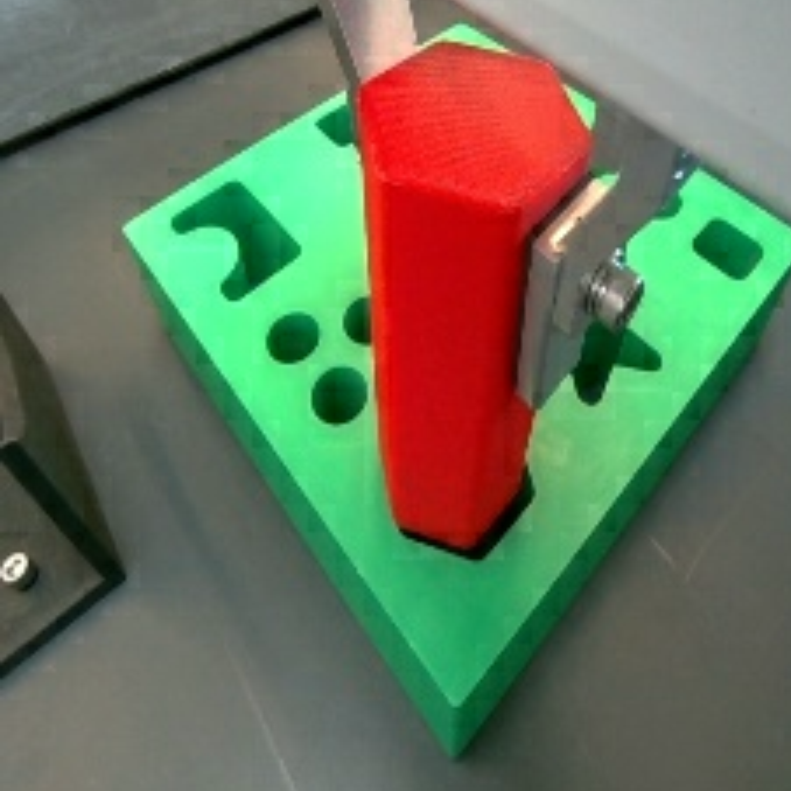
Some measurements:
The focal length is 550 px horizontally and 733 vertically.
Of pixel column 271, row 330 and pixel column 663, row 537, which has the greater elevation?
pixel column 271, row 330
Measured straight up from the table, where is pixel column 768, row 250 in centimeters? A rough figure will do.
5
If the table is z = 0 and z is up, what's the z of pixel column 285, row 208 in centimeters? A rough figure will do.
5
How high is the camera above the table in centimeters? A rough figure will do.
21
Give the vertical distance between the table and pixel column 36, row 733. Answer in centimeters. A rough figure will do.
0
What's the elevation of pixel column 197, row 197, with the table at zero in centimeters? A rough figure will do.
5
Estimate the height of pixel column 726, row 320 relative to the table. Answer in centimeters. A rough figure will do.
5
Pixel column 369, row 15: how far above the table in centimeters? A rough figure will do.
15
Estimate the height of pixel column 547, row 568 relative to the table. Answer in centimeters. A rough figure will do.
5
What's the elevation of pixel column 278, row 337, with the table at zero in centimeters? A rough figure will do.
4
